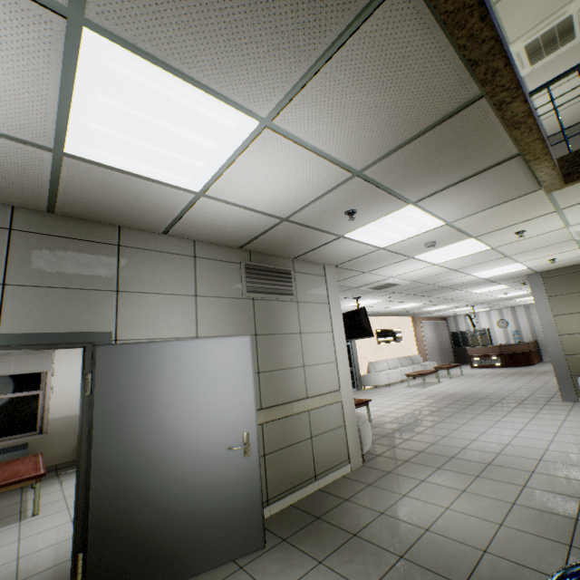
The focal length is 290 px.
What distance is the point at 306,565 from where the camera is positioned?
2543 mm

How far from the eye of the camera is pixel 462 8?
1.27 m

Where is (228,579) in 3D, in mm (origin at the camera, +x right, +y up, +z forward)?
(-520, -2463, 2467)

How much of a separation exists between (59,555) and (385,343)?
546 inches

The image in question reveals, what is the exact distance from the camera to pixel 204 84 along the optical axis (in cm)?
160

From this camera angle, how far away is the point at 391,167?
2502 mm

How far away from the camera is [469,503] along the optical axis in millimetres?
3229

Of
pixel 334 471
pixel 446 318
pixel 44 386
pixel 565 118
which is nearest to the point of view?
pixel 334 471

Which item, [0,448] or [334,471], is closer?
[334,471]

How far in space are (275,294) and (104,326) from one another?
215 cm

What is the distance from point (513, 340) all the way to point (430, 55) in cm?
2108

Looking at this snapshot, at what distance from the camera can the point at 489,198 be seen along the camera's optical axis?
327 centimetres

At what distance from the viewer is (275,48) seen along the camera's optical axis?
1440mm

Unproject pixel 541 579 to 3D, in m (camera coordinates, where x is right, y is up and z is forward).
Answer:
(1.87, -2.15, 2.15)

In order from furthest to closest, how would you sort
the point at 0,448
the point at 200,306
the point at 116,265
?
the point at 0,448, the point at 200,306, the point at 116,265

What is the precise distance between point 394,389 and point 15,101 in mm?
12899

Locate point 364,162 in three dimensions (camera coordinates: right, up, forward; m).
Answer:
(0.62, 1.05, 2.40)

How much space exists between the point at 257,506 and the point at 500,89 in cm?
382

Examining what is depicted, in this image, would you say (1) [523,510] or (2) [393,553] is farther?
(1) [523,510]

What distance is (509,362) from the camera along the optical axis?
49.4 ft

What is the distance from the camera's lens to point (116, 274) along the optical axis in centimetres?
294

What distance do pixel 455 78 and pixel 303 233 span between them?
86.9 inches

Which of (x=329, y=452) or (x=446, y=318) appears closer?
(x=329, y=452)
